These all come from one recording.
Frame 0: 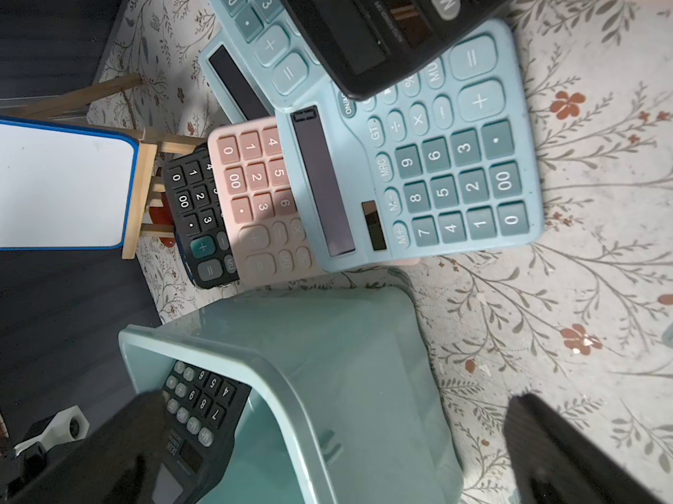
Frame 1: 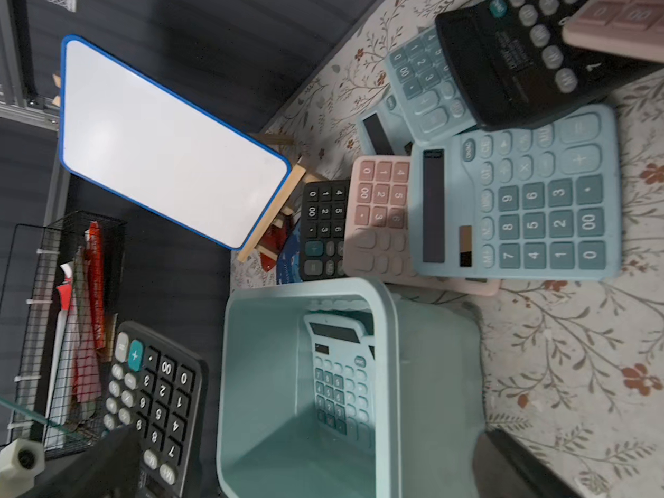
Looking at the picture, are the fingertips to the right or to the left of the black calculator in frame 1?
Left.

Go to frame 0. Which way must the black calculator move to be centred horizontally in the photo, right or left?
Right.

